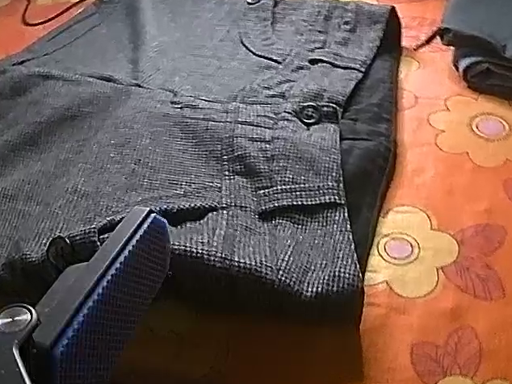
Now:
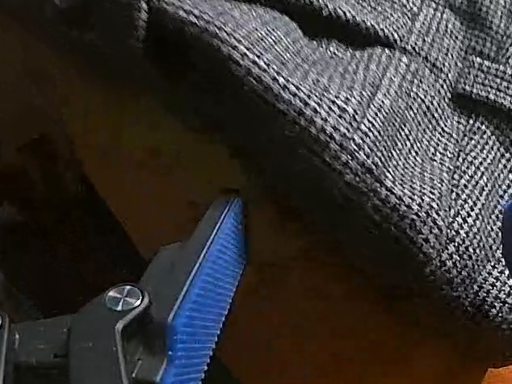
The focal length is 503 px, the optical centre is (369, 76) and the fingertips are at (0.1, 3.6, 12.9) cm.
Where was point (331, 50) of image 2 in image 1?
[188, 226]
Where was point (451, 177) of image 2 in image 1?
[271, 247]
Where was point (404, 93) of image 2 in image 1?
[231, 225]
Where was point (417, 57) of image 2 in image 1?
[231, 207]
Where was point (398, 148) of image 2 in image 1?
[237, 247]
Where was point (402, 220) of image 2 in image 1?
[254, 271]
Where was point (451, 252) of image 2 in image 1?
[286, 276]
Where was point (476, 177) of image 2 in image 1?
[284, 242]
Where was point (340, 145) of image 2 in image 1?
[207, 255]
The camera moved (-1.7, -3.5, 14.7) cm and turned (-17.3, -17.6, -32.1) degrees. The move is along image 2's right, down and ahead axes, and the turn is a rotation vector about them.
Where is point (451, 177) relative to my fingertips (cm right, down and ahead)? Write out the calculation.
Match in image 1: (271, 247)
Lens distortion: noticeable, but triangulation still works here
With the camera's turn undone = (271, 247) rotated by (17.3, 17.6, 32.1) degrees = (391, 62)
Shift in y = 62 - 177 = -115 px
Pixels from centre = 62 - 76 = -14 px
Depth = (focal length * move down - pixels from centre * move ahead) / shift = (503 * (-3.5) - (-14) * 14.7) / (-115) = (-1760.5 - (-205.8)) / (-115) = -1554.7 / (-115) = 13.5 cm
Right of the camera = (x - centre x) * depth / focal length = (451 - 369) * 13.5 / 503 = 2.2 cm
Down from the camera = (y - centre y) * depth / focal length = (177 - 76) * 13.5 / 503 = 2.7 cm
Offset = (right, down, depth) - fingertips = (2.2, 2.7, 13.5) - (0.1, 3.6, 12.9) = (2.1, -0.9, 0.6) cm
Between the fingers? maybe
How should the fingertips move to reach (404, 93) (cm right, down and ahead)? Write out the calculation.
Match in image 1: (231, 225)
Lens distortion: noticeable, but triangulation still works here
With the camera's turn undone = (231, 225) rotated by (17.3, 17.6, 32.1) degrees = (371, 25)
Shift in y = 25 - 93 = -68 px
Pixels from centre = 25 - 76 = -51 px
Depth = (focal length * move down - pixels from centre * move ahead) / shift = (503 * (-3.5) - (-51) * 14.7) / (-68) = (-1760.5 - (-749.7)) / (-68) = -1010.8 / (-68) = 14.9 cm
Right of the camera = (x - centre x) * depth / focal length = (404 - 369) * 14.9 / 503 = 1.0 cm
Down from the camera = (y - centre y) * depth / focal length = (93 - 76) * 14.9 / 503 = 0.5 cm
Offset = (right, down, depth) - fingertips = (1.0, 0.5, 14.9) - (0.1, 3.6, 12.9) = (0.9, -3.1, 2.0) cm
Between the fingers? no
